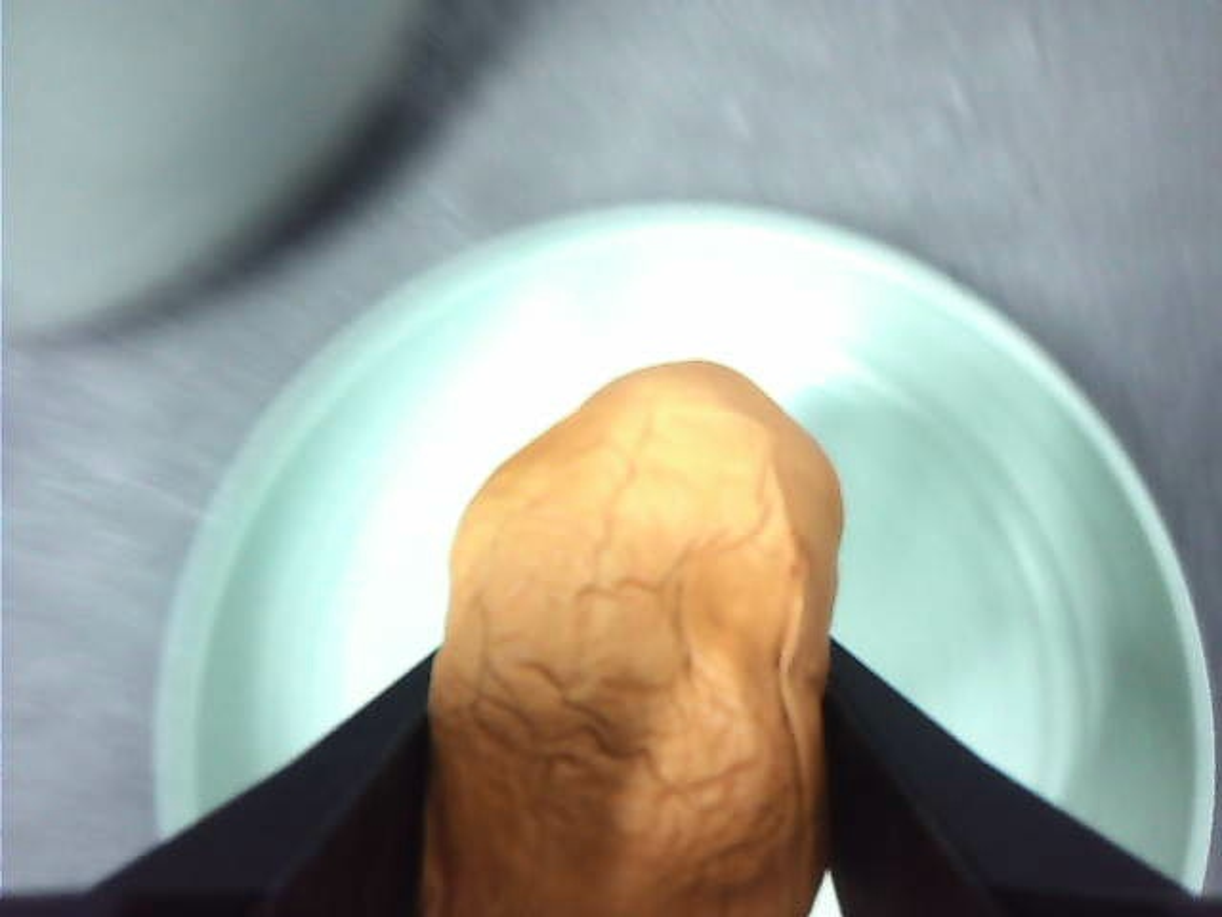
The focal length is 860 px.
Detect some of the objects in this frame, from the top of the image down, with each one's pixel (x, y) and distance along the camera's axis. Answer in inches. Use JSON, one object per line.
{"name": "gray bowl", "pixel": [147, 144], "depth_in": 7.6}
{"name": "light green plate", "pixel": [1007, 566], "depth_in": 6.6}

